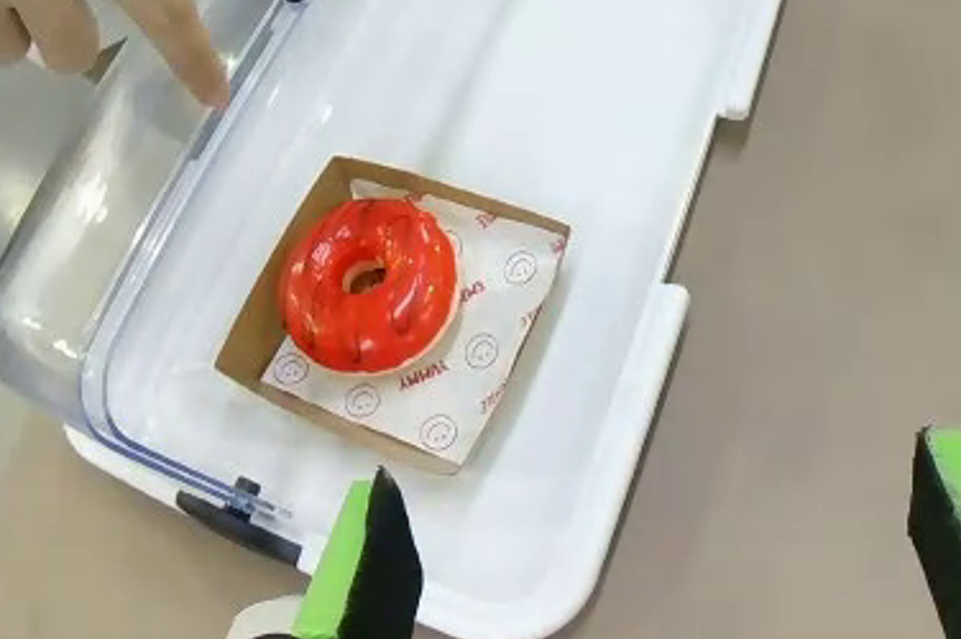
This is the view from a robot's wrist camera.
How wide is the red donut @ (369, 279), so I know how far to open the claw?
~8.3 centimetres
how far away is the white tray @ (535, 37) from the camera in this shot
~52.9 centimetres
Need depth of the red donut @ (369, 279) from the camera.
~42.0 centimetres
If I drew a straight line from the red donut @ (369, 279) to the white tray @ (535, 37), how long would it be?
~18.6 centimetres
